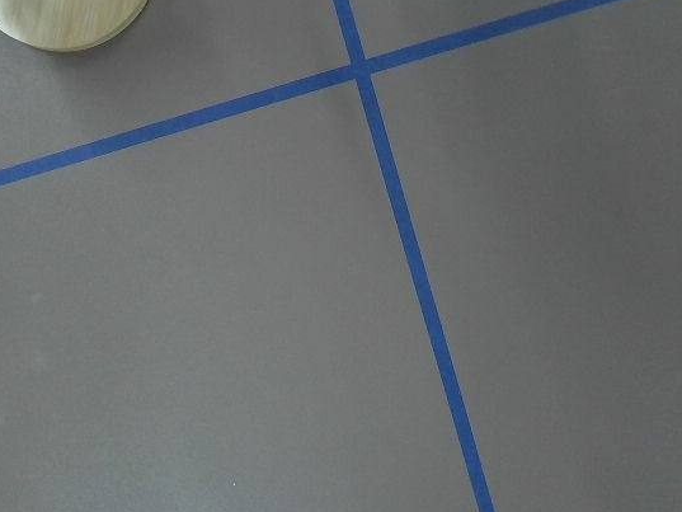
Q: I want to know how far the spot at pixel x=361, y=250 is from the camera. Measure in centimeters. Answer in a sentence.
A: Along the camera's viewing axis, the spot at pixel x=361, y=250 is 38.6 cm out.
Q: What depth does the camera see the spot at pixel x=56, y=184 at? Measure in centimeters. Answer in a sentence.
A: The estimated depth of the spot at pixel x=56, y=184 from the camera is 38.0 cm.
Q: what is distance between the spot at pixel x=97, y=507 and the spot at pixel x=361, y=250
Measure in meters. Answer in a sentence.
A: A string stretched from the spot at pixel x=97, y=507 to the spot at pixel x=361, y=250 would measure 0.249 m.
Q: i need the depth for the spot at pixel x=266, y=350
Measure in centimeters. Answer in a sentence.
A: From the viewpoint of this photo, the spot at pixel x=266, y=350 is 38.9 cm away.
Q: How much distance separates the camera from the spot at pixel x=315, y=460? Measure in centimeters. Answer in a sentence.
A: The depth of the spot at pixel x=315, y=460 is 39.5 cm.
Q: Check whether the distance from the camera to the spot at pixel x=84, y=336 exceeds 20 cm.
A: yes
